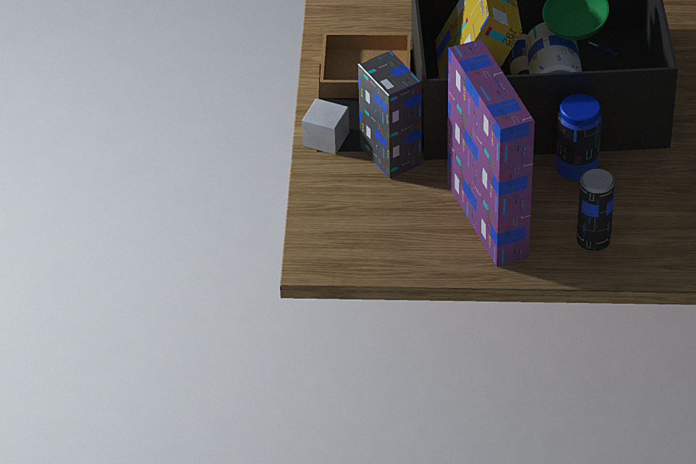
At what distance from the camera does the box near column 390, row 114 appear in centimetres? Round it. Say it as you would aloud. Three hundred eighty centimetres
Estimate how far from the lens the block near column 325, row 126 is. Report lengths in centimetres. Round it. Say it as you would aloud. Three hundred ninety centimetres
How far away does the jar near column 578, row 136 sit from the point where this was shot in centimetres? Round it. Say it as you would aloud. Three hundred eighty centimetres
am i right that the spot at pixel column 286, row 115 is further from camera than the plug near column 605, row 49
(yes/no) Yes
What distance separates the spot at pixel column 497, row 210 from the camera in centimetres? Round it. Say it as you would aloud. Three hundred sixty-seven centimetres
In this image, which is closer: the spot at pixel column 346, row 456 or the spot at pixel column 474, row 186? The spot at pixel column 474, row 186
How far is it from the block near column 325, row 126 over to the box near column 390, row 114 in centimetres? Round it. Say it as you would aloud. Fifteen centimetres
